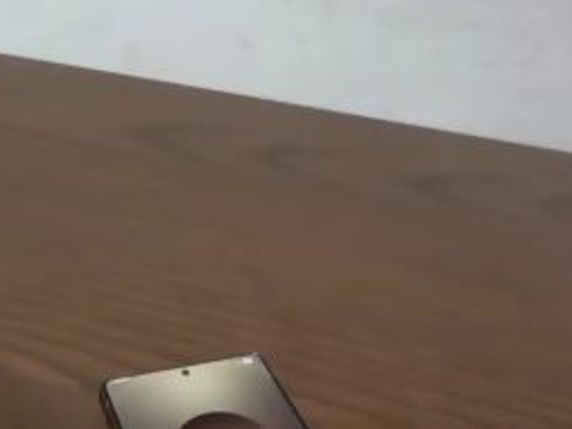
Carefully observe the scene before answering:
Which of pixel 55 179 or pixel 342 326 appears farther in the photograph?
pixel 55 179

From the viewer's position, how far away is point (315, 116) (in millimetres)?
610

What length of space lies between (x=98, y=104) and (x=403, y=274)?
0.833 ft

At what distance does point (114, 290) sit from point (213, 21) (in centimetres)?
28.6

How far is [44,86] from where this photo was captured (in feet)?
1.785

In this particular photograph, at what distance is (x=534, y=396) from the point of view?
1.267 ft

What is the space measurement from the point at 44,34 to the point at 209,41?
0.438 feet

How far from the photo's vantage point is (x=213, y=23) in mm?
579

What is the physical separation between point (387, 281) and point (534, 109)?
27.8 cm

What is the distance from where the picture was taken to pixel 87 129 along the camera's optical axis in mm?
501

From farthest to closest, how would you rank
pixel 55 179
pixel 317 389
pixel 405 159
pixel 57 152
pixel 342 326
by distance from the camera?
pixel 405 159 > pixel 57 152 > pixel 55 179 > pixel 342 326 > pixel 317 389

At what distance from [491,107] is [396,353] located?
12.47 inches

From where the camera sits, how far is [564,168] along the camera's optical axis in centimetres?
63.8

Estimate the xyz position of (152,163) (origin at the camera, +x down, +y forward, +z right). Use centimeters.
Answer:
(-3.4, 48.3, -8.9)

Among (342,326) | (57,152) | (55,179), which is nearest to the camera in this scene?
(342,326)

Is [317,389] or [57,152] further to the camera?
[57,152]

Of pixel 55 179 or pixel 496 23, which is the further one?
pixel 496 23

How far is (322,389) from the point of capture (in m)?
0.348

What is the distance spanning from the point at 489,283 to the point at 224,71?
0.266 metres

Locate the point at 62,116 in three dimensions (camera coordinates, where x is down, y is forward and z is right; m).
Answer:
(-0.071, 0.508, -0.160)

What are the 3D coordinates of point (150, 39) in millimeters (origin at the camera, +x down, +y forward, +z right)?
(-141, 581, -109)

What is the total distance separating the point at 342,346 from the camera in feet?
1.239

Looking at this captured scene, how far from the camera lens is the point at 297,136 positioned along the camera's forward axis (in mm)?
573
